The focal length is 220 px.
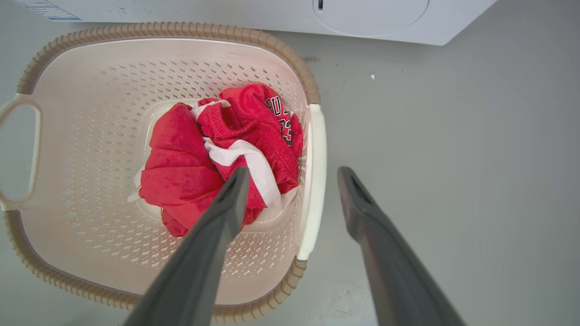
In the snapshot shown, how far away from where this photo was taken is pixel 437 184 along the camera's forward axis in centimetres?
35.3

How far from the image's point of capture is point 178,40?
25.1cm

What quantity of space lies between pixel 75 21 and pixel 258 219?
0.46 metres

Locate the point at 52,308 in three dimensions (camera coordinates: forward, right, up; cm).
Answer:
(39.7, -45.1, -28.5)

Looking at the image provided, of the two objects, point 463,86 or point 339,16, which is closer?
point 339,16

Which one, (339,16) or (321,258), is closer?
(339,16)

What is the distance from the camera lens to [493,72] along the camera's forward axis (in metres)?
0.36

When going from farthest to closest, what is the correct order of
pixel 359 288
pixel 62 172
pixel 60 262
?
pixel 359 288 → pixel 62 172 → pixel 60 262

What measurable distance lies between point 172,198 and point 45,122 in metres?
0.18

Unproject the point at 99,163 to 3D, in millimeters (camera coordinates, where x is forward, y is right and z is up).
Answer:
(322, -276, -5)

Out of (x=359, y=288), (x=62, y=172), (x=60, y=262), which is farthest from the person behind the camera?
(x=359, y=288)

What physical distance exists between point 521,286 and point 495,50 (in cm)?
38.6

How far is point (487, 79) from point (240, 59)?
398 millimetres

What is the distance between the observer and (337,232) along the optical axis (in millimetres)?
360

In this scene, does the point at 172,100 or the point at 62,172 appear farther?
the point at 172,100

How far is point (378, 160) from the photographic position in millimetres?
368

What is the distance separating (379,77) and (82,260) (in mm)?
481

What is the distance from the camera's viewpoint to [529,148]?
0.34 meters

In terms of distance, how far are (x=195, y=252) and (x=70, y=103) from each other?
33.7 centimetres

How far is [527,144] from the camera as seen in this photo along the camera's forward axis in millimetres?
342

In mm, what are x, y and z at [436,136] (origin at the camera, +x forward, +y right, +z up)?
(360, 242, 39)

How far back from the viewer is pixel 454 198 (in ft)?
1.14

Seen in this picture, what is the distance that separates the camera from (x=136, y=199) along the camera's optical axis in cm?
36.1
